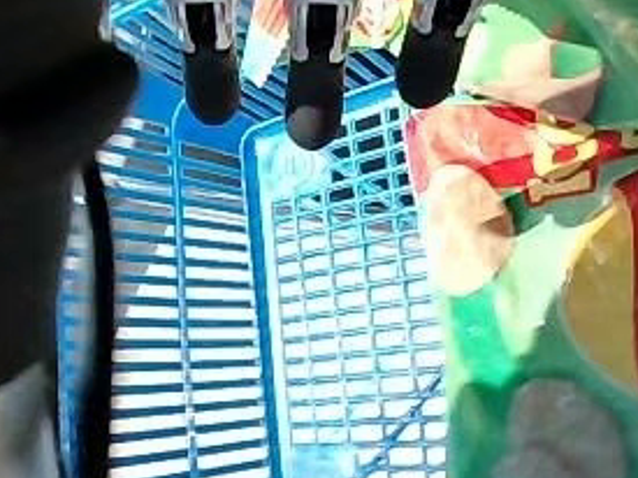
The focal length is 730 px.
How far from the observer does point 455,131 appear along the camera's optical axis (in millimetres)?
261

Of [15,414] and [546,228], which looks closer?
[15,414]

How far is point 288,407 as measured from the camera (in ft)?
1.33

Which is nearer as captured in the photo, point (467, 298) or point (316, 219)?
point (467, 298)

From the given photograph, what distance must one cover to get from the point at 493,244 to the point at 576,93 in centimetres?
5.3

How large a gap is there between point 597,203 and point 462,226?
0.04 meters

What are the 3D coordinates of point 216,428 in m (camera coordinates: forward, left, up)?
(0.380, 0.054, -0.101)

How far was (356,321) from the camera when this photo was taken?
1.278ft

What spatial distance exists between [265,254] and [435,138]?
17.3 cm

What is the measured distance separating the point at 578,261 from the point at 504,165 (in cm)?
3.9

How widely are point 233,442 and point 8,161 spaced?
344 millimetres

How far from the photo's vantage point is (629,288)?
233mm

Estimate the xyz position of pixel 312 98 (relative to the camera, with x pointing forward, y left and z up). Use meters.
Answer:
(0.177, 0.002, 0.033)

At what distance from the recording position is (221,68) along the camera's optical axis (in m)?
0.18

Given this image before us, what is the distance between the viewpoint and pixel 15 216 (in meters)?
0.07

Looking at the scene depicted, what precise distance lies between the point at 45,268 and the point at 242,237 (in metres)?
0.33

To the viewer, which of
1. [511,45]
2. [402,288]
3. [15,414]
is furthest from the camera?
[402,288]

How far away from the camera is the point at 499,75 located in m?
0.24

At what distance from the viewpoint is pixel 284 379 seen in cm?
40.9

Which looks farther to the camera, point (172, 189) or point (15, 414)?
point (172, 189)

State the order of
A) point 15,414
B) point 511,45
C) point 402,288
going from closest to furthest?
1. point 15,414
2. point 511,45
3. point 402,288

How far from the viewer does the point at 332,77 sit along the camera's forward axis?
0.17 metres

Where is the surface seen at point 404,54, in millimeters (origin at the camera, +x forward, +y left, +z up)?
(169, -18, 40)
